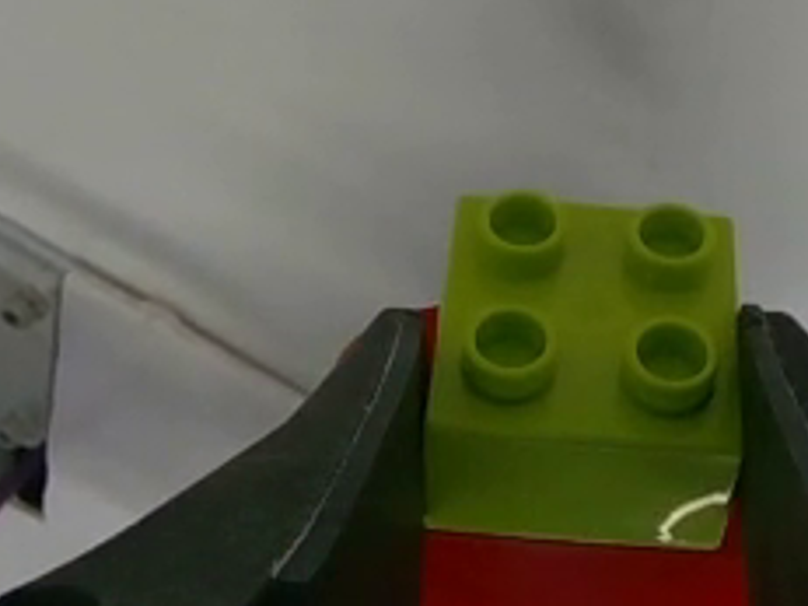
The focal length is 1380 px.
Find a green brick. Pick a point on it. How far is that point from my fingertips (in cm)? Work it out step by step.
Where the fingertips would meet: at (586, 323), depth ≈ 14.9 cm
Green brick: at (582, 422), depth ≈ 13.8 cm
Forward = object depth - fingertip depth = 13.8 - 14.9 = -1.1 cm
Right of the fingertips ≈ 0.0 cm
Down from the fingertips ≈ 0.8 cm
Distance = √(forward² + right² + down²) = √((-1.1)² + 0.0² + 0.8²) = 1.4 cm
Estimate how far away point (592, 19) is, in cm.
29.7
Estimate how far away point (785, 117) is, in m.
0.292
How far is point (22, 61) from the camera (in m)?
0.374
